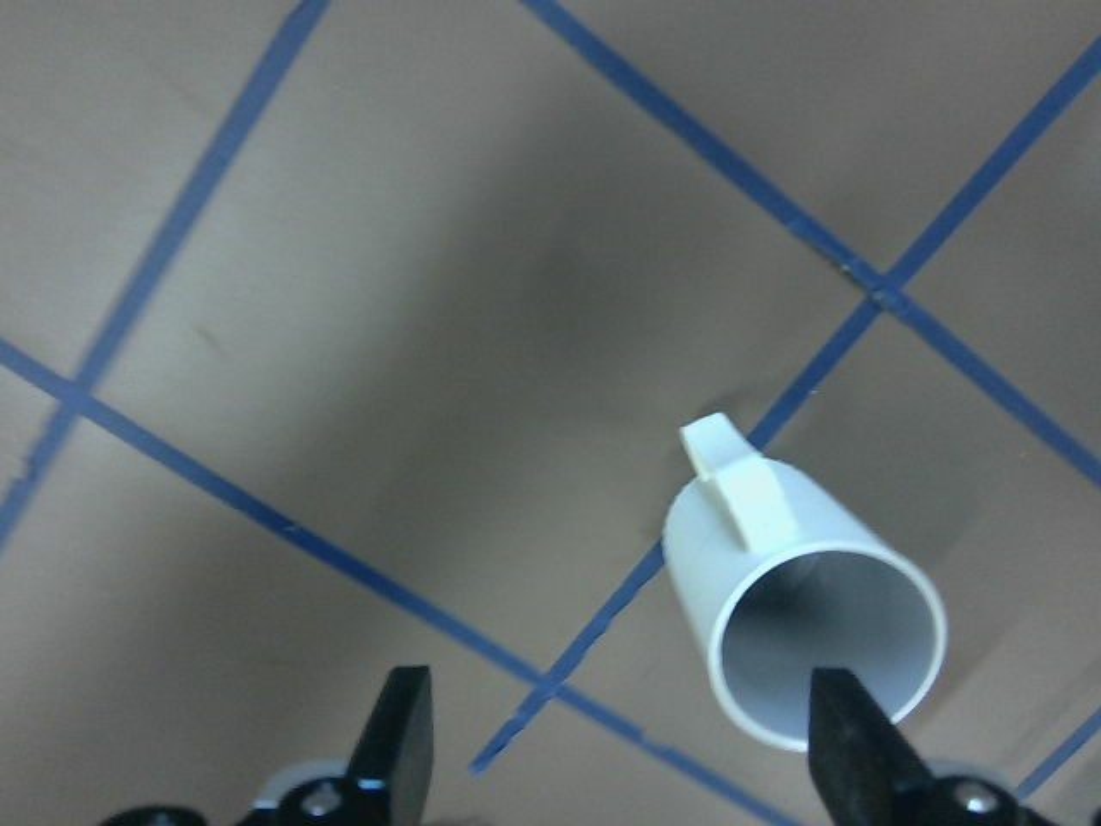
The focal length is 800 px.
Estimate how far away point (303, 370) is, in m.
0.334
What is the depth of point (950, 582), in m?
0.381
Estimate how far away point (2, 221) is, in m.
0.311
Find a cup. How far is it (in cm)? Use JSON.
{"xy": [788, 589], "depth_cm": 35.3}
